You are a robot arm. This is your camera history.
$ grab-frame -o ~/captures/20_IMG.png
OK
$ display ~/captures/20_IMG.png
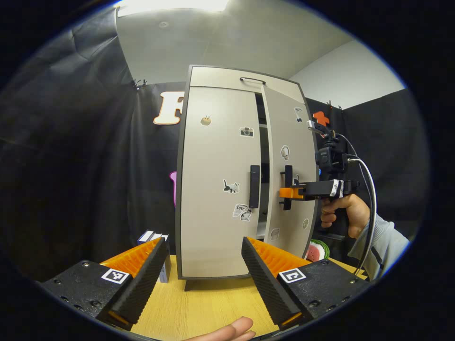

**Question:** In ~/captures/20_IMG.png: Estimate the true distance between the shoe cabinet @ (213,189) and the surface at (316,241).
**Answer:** 32.0 inches.

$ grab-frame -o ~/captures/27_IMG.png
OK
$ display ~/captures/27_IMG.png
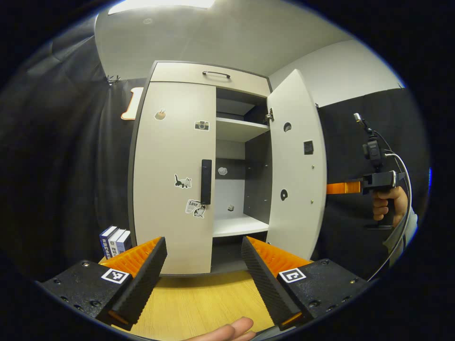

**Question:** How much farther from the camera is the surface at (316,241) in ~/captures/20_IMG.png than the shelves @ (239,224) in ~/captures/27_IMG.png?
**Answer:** 5.9 inches.

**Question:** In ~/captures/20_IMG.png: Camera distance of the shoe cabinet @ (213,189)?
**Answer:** 17.7 inches.

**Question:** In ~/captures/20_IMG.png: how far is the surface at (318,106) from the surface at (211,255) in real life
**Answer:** 57.4 inches.

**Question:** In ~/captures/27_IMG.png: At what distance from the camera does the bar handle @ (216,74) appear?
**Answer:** 20.4 inches.

